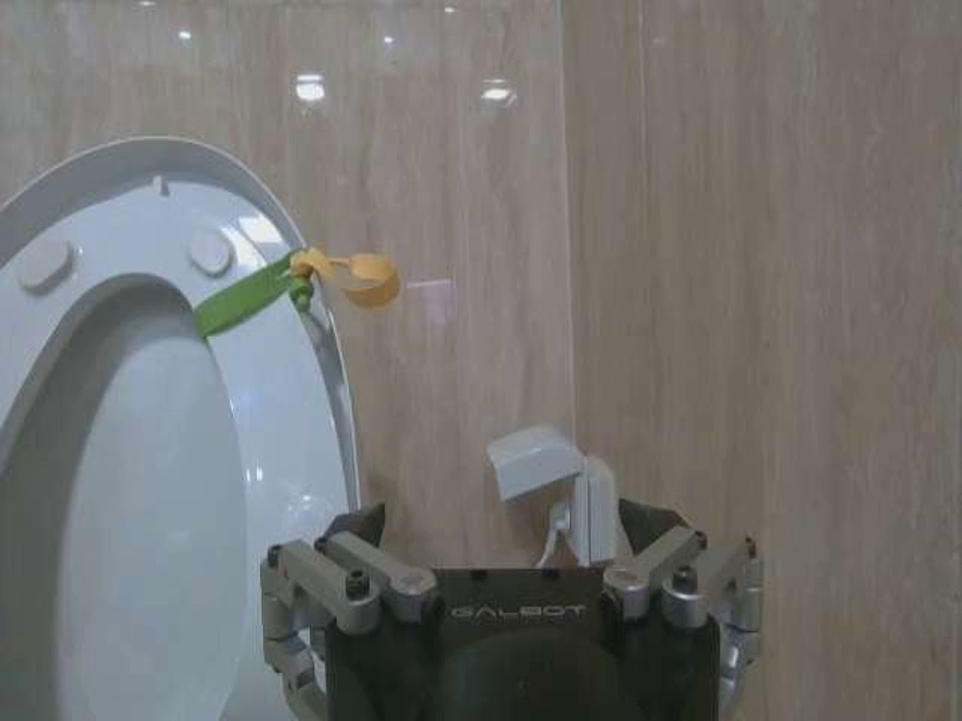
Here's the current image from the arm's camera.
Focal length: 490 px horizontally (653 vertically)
Operator: The length of the white box is what? Use centimetres. No need to be exact.
Robot: It comes to about 11 centimetres.
Operator: Camera-to-strap range? Use centimetres. No need to be exact.
Robot: Looks like 43 centimetres.
Operator: Grasp planning: width of the white box? Use centimetres. No need to be exact.
Robot: Maybe 8 centimetres.
Operator: How far does the white box lie from the point of view of this shot? Use centimetres. No need to be exact.
Robot: Maybe 66 centimetres.
